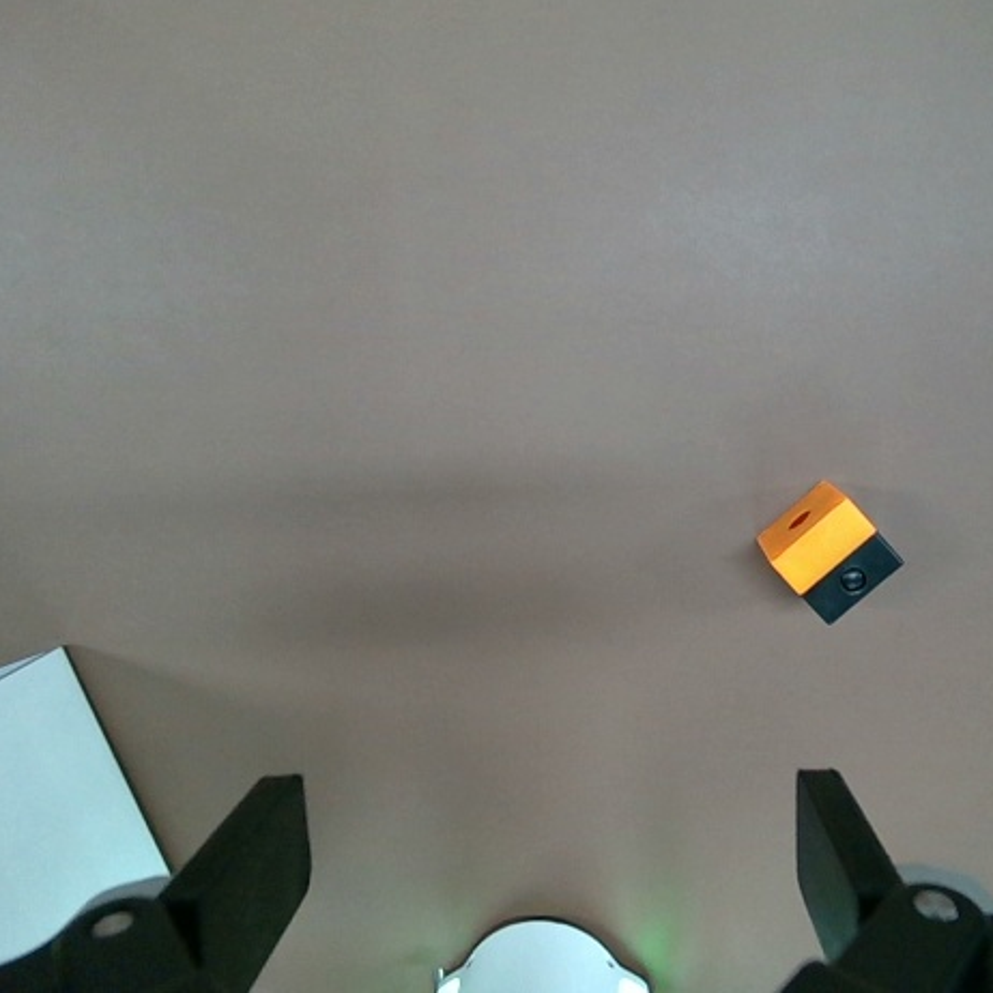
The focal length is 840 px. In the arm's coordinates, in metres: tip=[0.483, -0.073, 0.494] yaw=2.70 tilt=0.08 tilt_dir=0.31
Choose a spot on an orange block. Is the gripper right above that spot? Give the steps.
Orange block: pixel (824, 529)
Where the gripper would land: (622, 449)
Gap right in the picture ≈ 0.143 m
Gap up in the picture ≈ -0.049 m
Picture right, in the arm's axes = (cos(yaw), sin(yaw)) = (cos(2.70), sin(2.70)) = (-0.904, 0.427)
Picture up, in the arm's axes = (-sin(yaw), cos(yaw)) = (-0.427, -0.904)
Move = gap right × picture right + gap up × picture up = 0.143 × (-0.904, 0.427) + (-0.049) × (-0.427, -0.904) = (-0.108, 0.105) m
Goal = tip + move = (0.483, -0.073) + (-0.108, 0.105) = (0.375, 0.032) m
Distance to move = √((-0.108)² + 0.105²) = 0.151 m
Lined up (within 0.02 m)? 0.151 ≥ 0.02, so no
